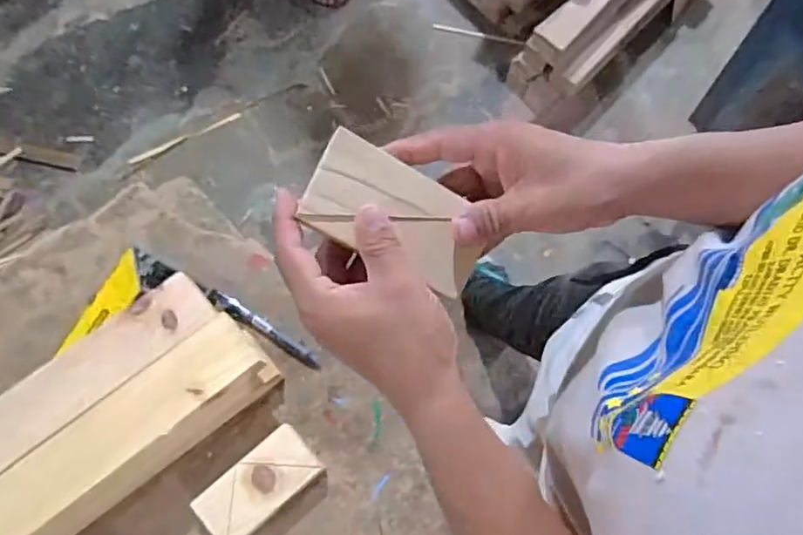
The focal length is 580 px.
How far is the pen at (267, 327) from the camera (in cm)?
64.5
